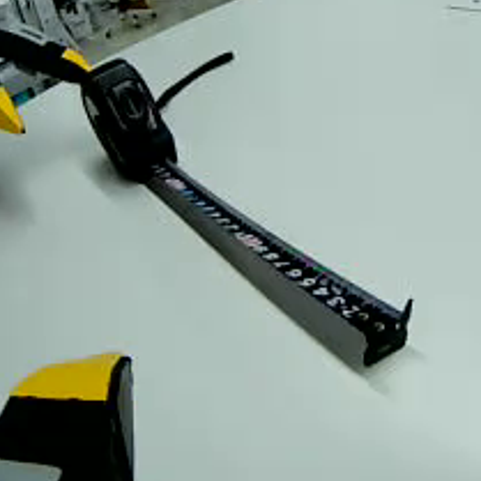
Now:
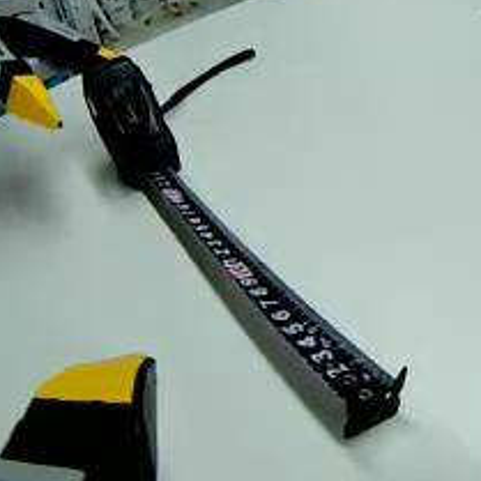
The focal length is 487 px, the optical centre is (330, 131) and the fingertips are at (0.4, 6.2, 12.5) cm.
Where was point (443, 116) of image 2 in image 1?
[418, 104]
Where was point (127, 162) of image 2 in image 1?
[128, 157]
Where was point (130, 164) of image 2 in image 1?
[130, 159]
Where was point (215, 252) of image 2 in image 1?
[228, 229]
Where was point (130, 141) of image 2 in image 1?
[130, 136]
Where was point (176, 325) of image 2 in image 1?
[190, 306]
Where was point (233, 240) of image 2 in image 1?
[243, 219]
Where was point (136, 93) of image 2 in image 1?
[135, 91]
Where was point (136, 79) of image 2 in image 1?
[134, 78]
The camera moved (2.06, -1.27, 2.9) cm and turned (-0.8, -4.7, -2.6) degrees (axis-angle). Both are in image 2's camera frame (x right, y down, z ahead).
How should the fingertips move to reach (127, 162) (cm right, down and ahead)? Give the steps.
Match in image 1: (128, 157)
Lens distortion: large, but it mostly cancels out here
With the camera's turn undone = (128, 157) rotated by (0.8, 4.7, 2.6) degrees = (173, 141)
Parallax in x = 173 - 127 = 46 px
Pixels from centre = 173 - 330 = -157 px
Depth = (focal length · move right - pixels from centre · move ahead) / parallax = (487 · 2.06 - (-157) · 2.9) / 46 = (1003.22 - (-455.3)) / 46 = 1458.52 / 46 = 31.7 cm
Right of the camera ≈ -14.1 cm
Down from the camera ≈ 2.1 cm
From the fingertips = (right, down, depth) - fingertips = (-14.1, 2.1, 31.7) - (0.4, 6.2, 12.5) = (-14.5, -4.1, 19.2) cm
Would closing now pinch that exact spot? no
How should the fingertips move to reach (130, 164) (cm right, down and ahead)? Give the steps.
Match in image 1: (130, 159)
Lens distortion: large, but it mostly cancels out here
With the camera's turn undone = (130, 159) rotated by (0.8, 4.7, 2.6) degrees = (174, 144)
Parallax in x = 174 - 130 = 44 px
Pixels from centre = 174 - 330 = -156 px
Depth = (focal length · move right - pixels from centre · move ahead) / parallax = (487 · 2.06 - (-156) · 2.9) / 44 = (1003.22 - (-452.4)) / 44 = 1455.62 / 44 = 33.1 cm
Right of the camera ≈ -14.5 cm
Down from the camera ≈ 2.4 cm
From the fingertips = (right, down, depth) - fingertips = (-14.5, 2.4, 33.1) - (0.4, 6.2, 12.5) = (-14.9, -3.8, 20.6) cm
Would closing now pinch that exact spot? no
